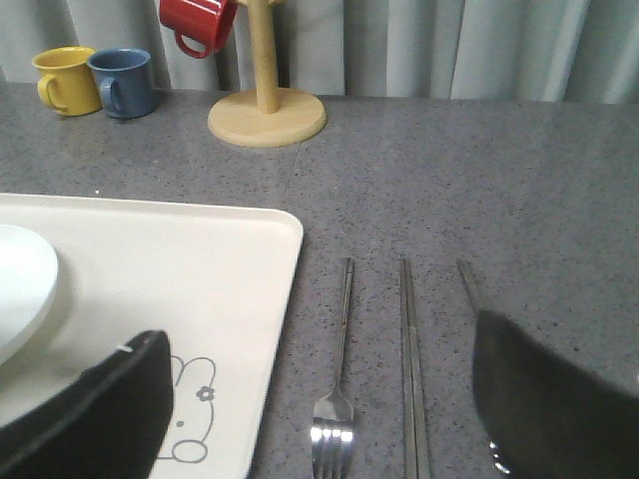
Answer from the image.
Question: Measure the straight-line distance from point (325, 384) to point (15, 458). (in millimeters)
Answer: It's about 268mm.

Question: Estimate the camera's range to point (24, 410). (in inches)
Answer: I'd estimate 12.0in.

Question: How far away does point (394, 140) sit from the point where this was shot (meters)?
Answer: Somewhere near 0.578m.

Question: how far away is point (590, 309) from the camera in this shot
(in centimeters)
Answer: It's about 36.8cm away.

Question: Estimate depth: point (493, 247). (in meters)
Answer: It's roughly 0.424m from the lens.

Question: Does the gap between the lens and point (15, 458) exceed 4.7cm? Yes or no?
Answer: yes

